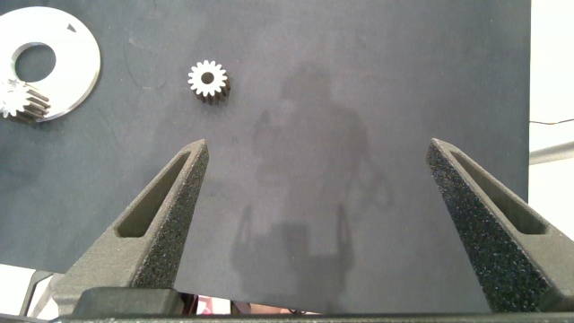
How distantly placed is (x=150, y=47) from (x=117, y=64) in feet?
0.140

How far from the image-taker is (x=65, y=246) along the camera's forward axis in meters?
0.308

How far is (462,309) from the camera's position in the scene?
317 mm

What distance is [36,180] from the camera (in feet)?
1.041

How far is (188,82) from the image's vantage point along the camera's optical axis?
1.043ft

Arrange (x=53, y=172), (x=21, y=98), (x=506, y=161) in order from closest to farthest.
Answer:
1. (x=21, y=98)
2. (x=53, y=172)
3. (x=506, y=161)

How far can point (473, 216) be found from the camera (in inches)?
3.66

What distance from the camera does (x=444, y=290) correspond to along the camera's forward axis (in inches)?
12.56

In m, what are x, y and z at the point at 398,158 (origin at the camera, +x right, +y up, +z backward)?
(0.127, 0.004, -0.342)

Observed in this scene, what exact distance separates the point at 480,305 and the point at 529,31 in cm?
35.1

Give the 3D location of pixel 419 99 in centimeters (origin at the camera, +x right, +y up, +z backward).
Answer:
(15.7, 7.7, -35.6)

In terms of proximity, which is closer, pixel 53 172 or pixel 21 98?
pixel 21 98

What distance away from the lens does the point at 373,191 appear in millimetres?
334

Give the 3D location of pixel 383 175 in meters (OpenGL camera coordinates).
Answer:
(0.107, -0.016, -0.338)

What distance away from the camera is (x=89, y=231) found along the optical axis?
0.311 metres

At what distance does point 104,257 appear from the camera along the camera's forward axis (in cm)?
7.1

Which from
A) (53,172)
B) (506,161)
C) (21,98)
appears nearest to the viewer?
(21,98)

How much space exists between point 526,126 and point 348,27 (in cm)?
25.2

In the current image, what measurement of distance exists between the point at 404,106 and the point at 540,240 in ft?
0.987

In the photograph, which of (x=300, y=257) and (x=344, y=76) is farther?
(x=344, y=76)

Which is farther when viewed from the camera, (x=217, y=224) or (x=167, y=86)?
(x=167, y=86)

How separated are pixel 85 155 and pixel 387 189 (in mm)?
344

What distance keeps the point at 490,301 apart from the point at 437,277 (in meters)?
0.271
